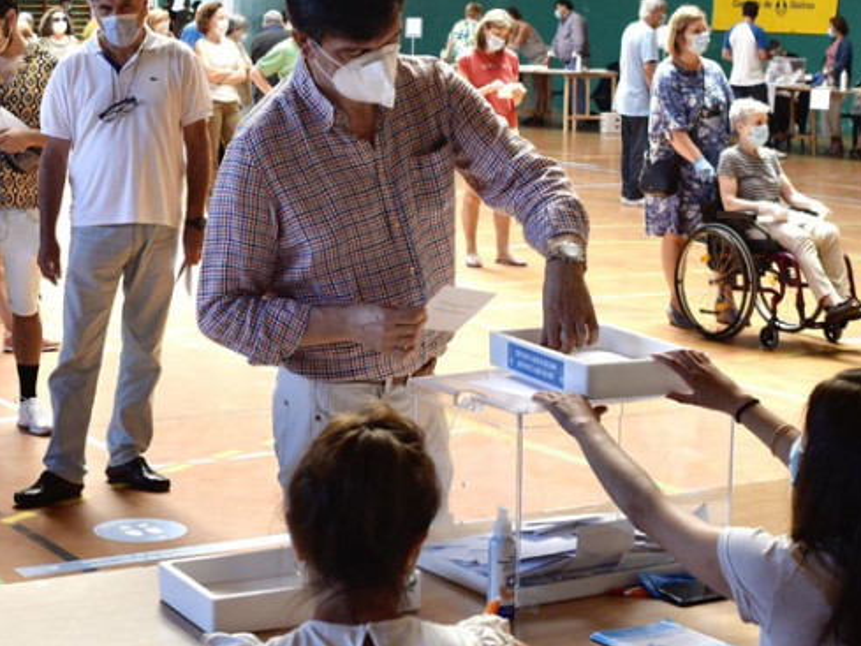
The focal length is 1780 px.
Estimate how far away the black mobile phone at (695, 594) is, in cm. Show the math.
Edges: (656, 589), (725, 599)
True span across the line of sight ≈ 12.8 cm
Span in the image = sqrt((725 - 656)^2 + (599 - 589)^2) = 70 px
Depth = focal length * true span / span in the image = 1780 * 12.8 / 70 = 325.5 cm
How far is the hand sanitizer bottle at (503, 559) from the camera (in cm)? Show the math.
Edges: (504, 507), (500, 617)
True span across the line of sight ≈ 19.2 cm
Span in the image = sqrt((504 - 500)^2 + (617 - 507)^2) = 110 px
Depth = focal length * true span / span in the image = 1780 * 19.2 / 110 = 310.7 cm
